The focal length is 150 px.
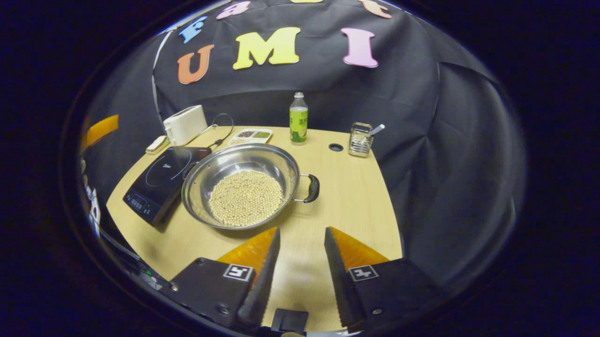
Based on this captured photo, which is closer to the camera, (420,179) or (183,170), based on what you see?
(183,170)

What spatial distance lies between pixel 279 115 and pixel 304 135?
0.319 m

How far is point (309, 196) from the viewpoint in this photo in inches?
10.77

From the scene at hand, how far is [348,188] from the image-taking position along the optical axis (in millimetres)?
381

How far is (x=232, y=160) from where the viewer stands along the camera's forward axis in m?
0.404

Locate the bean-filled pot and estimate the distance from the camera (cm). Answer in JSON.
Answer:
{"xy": [242, 184], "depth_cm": 38.3}

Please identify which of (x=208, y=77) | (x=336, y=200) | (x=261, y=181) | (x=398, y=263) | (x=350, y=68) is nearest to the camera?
(x=398, y=263)

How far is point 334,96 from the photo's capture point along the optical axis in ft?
2.109

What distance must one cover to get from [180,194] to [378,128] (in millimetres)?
623

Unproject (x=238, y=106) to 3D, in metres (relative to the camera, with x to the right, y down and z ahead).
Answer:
(-0.357, -0.426, 0.725)

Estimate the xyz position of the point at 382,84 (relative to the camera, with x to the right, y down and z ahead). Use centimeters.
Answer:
(39.8, -48.5, 53.9)

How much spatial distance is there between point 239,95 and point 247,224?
0.753 m

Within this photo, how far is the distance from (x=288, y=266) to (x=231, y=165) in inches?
13.15

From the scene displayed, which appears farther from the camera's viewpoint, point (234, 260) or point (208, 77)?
point (208, 77)

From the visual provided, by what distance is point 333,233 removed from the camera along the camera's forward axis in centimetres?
12.6

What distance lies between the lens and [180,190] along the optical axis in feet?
1.034

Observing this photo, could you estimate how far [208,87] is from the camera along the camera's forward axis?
632mm

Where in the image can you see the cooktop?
(160, 182)

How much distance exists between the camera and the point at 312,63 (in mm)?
538
